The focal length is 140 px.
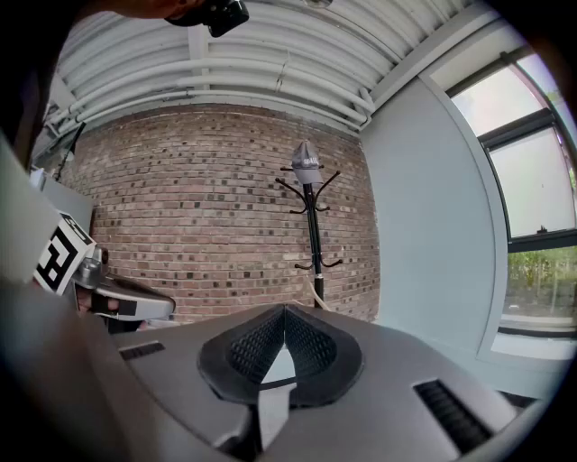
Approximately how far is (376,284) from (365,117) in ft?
6.066

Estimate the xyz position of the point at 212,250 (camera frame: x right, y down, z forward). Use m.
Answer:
(-0.487, 0.107, 0.852)

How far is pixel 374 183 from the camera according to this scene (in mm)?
1357

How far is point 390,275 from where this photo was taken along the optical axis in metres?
1.161

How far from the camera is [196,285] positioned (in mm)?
794

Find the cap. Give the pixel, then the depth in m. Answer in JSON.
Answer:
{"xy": [306, 162], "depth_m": 0.606}

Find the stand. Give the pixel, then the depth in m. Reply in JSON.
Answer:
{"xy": [314, 235], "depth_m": 0.756}

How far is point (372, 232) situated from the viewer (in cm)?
131.6

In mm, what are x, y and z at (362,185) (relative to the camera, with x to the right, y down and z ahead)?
(868, -547, 1351)

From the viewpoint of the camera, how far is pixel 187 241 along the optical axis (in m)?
0.808

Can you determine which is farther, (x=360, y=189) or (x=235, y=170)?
(x=360, y=189)

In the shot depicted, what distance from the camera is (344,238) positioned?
3.888 feet

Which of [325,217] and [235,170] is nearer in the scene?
[235,170]

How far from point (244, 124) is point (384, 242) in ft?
5.918

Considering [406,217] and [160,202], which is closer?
[160,202]

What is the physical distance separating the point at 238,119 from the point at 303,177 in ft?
3.295

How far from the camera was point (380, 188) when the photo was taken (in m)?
1.280

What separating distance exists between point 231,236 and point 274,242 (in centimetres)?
30.7

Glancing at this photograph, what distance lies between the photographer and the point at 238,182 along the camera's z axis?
37.45 inches
